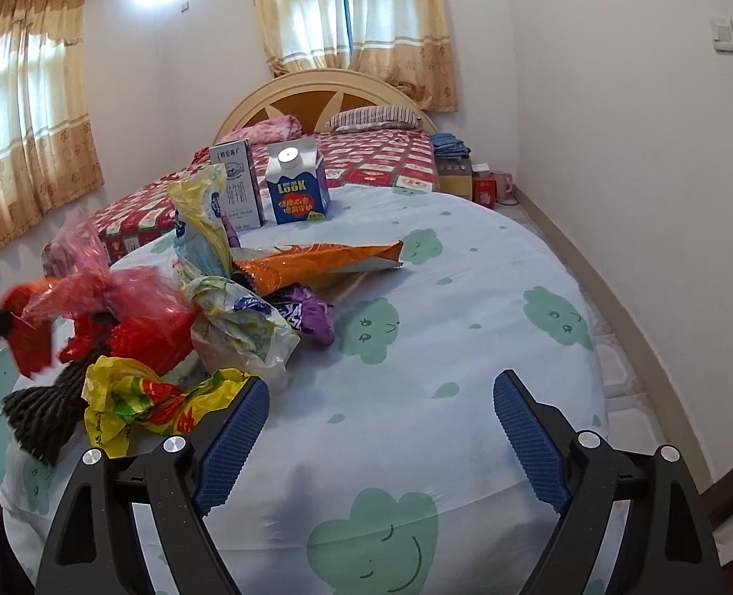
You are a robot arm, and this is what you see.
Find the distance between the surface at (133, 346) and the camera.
147 mm.
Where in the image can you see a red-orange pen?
The camera can't see the red-orange pen from here.
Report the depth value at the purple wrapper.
195 mm.
